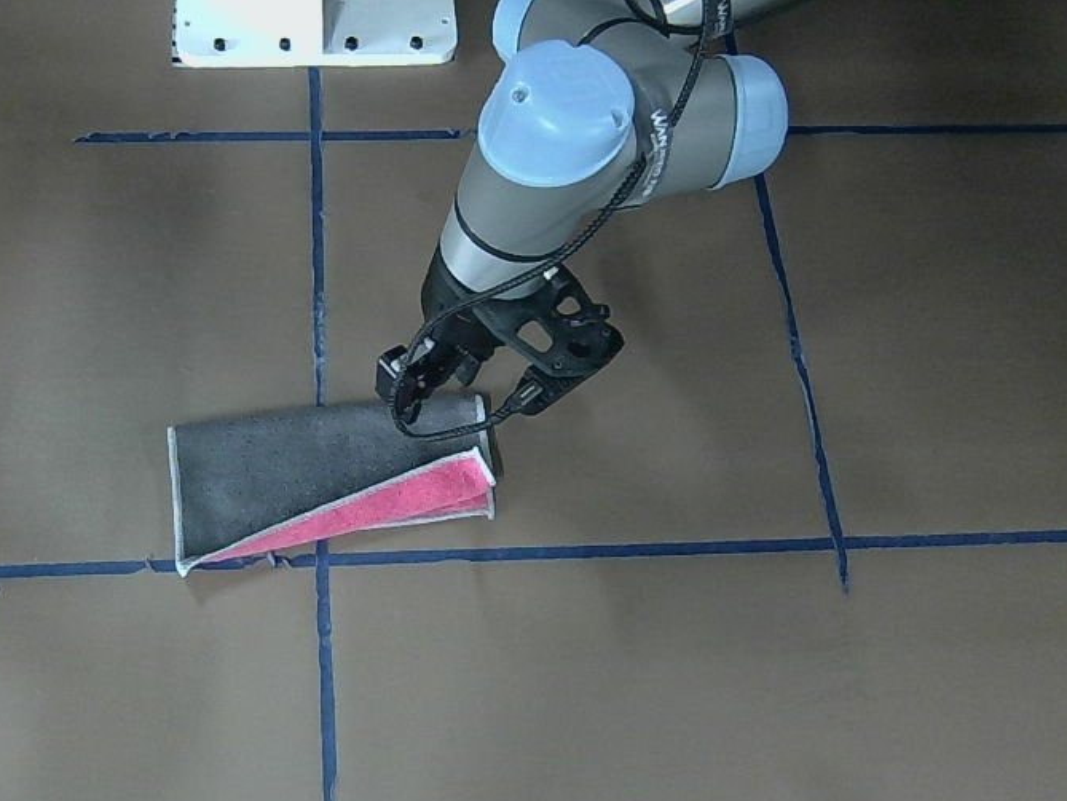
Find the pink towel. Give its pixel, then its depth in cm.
(251, 484), 85.0 cm
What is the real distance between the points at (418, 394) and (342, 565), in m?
0.143
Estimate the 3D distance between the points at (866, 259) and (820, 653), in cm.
36.3
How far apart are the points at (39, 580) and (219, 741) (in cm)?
18.2
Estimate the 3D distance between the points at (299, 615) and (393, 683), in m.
0.086
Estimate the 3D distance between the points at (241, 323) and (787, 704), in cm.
52.0
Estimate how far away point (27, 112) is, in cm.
99.7
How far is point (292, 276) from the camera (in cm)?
93.2
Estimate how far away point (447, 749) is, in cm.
78.6
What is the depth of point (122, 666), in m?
0.793
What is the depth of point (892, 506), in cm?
87.6
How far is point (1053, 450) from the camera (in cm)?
89.8
